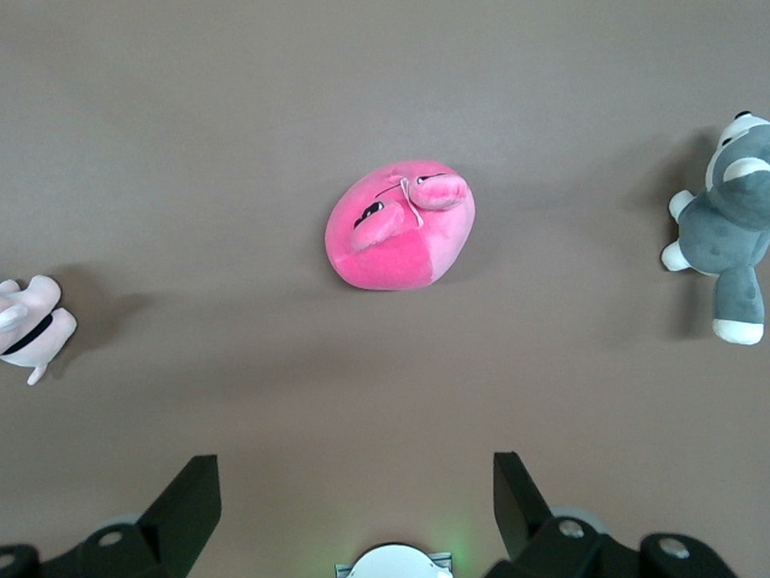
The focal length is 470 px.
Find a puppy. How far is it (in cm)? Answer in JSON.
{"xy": [30, 326], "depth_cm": 57.7}
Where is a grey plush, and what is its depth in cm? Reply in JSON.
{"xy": [722, 230], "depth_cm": 56.7}
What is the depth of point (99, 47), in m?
0.587
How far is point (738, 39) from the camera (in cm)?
60.6
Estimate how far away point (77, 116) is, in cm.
60.0
